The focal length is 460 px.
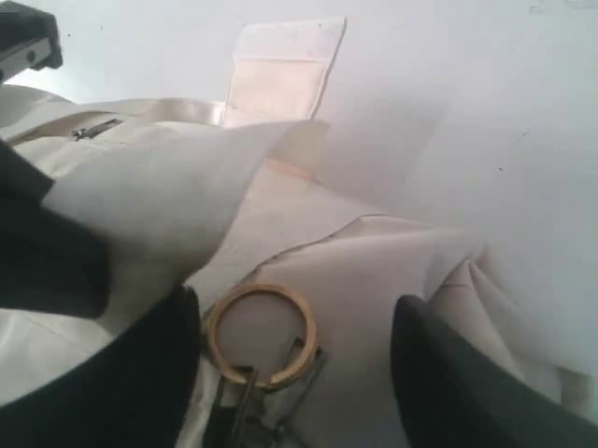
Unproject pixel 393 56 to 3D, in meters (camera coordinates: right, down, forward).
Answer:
(0.068, -0.104, 0.326)

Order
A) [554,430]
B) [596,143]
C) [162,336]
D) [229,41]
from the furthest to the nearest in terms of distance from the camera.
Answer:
[229,41] > [596,143] > [162,336] > [554,430]

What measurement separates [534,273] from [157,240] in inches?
8.72

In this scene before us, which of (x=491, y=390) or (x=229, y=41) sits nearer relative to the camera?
(x=491, y=390)

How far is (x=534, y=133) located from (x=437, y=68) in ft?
0.252

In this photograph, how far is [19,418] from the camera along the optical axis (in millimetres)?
62

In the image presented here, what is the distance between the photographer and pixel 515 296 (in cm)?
25.4

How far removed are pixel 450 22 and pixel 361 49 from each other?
0.206 feet

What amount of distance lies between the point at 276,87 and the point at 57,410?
0.308 metres

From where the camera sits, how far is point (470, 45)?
0.310 m

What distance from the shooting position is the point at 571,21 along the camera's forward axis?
0.956 ft

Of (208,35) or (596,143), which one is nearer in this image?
(596,143)

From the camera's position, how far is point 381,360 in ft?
0.507

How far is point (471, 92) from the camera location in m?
0.300

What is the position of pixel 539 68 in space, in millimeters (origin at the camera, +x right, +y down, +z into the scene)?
(150, -84, 289)

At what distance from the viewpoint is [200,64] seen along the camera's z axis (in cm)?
38.6

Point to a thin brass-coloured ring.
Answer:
(262, 334)

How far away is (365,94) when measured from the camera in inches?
12.76
